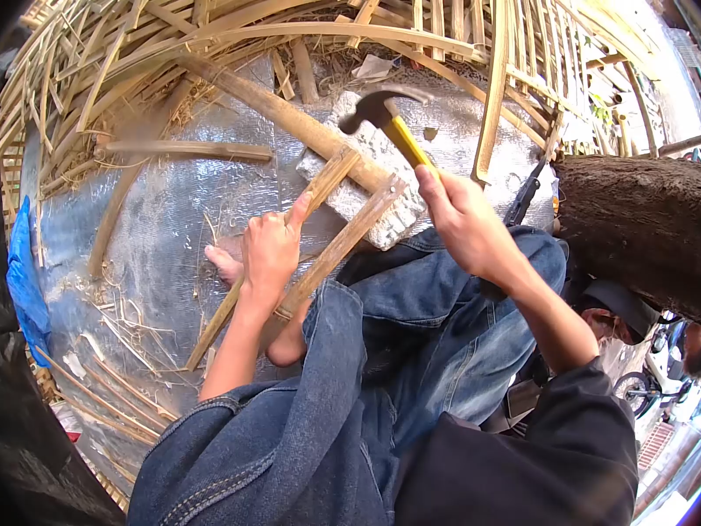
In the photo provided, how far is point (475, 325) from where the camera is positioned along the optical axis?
0.37m

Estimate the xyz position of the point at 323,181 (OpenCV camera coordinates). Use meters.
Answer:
(-0.036, -0.108, 0.347)

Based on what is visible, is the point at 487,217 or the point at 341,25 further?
the point at 341,25

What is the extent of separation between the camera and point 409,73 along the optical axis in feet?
1.42

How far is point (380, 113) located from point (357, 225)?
0.16 metres

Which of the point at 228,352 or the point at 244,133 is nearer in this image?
the point at 228,352

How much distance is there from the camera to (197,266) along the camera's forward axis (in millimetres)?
440

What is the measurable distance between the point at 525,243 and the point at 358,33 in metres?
0.40

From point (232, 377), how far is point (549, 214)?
0.65 metres

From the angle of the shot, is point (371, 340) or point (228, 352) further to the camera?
point (371, 340)

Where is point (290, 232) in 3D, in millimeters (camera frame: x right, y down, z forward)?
(-77, -39, 338)

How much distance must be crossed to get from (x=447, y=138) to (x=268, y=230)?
0.35m

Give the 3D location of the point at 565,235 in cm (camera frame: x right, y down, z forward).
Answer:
(47.5, -6.0, 45.1)

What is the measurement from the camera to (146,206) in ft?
1.36

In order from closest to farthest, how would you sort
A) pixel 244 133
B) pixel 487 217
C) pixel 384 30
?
pixel 487 217 < pixel 384 30 < pixel 244 133

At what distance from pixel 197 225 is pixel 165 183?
118 mm

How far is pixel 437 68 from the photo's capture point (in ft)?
1.10

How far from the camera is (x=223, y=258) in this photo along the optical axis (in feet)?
1.32

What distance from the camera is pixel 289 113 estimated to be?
1.084ft

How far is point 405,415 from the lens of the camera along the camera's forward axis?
32.6 cm

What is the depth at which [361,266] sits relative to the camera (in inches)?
16.87

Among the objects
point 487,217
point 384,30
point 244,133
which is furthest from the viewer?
point 244,133

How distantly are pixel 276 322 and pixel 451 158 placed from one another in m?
0.41
